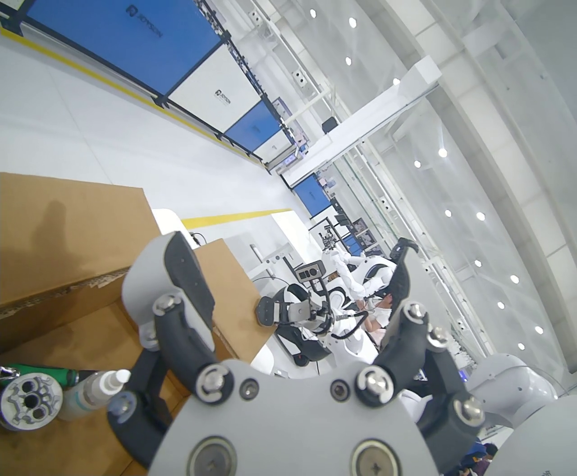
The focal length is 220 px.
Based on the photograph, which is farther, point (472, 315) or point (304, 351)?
point (472, 315)

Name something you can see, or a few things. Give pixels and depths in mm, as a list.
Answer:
- bottle (89, 391): 216 mm

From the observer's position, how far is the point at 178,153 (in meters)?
2.352

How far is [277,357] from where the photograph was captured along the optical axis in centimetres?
177.4

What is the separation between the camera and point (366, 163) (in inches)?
253.88

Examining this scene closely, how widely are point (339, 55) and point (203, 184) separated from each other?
549.9 cm

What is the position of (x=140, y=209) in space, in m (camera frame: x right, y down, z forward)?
(-0.238, -0.044, 0.325)

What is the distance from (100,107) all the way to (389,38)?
5.032 meters

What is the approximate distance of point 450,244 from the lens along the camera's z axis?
6.155 metres

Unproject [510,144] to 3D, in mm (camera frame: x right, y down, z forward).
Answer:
(3897, -1705, 3595)

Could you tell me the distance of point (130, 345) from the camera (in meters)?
0.363

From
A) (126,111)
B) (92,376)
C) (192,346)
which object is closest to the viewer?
(192,346)

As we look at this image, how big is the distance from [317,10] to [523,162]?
574.9 centimetres

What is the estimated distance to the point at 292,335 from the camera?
5.999 ft

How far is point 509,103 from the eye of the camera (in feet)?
11.031

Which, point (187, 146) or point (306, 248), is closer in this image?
point (306, 248)

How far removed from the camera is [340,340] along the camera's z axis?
47.3 cm

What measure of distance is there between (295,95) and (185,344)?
20.977 ft
